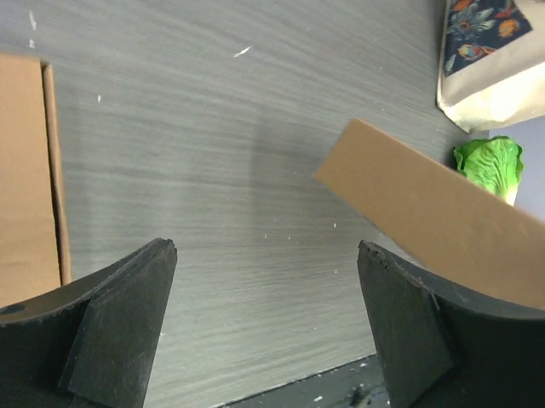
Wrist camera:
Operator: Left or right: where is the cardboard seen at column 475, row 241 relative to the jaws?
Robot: right
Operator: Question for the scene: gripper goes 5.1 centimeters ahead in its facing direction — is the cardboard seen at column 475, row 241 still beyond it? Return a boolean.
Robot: false
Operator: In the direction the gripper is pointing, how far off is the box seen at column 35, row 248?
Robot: 2.5 centimeters
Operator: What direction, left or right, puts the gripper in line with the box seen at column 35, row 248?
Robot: left
